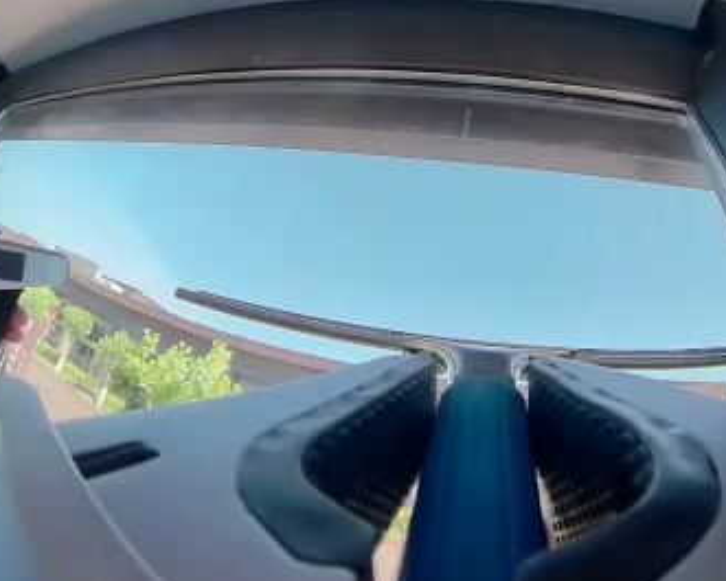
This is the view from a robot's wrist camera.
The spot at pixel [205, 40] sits 40.4 cm from the camera.
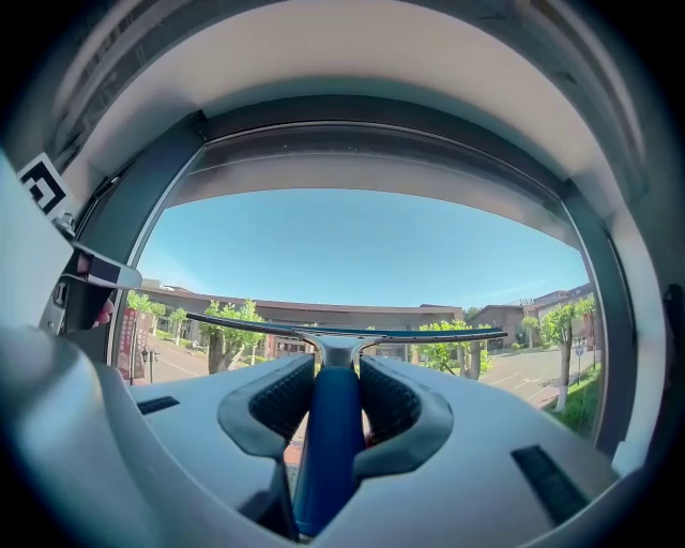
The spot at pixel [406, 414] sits 5.5 cm from the camera.
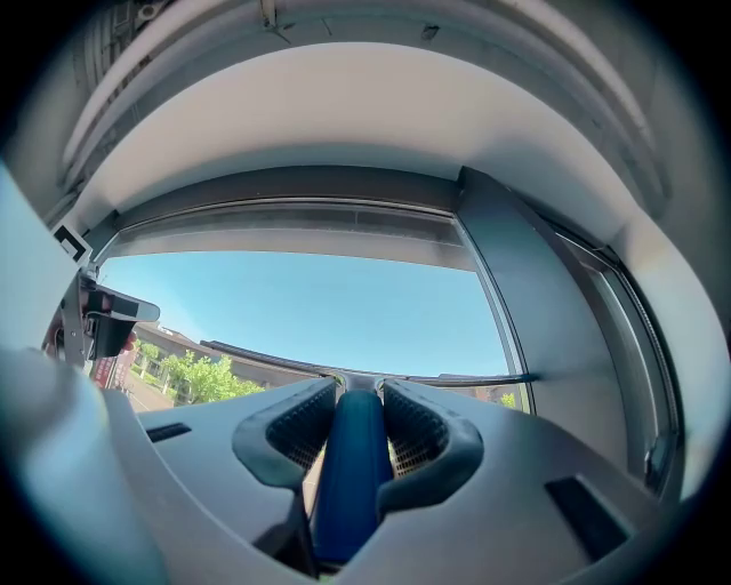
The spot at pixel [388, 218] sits 44.3 cm from the camera.
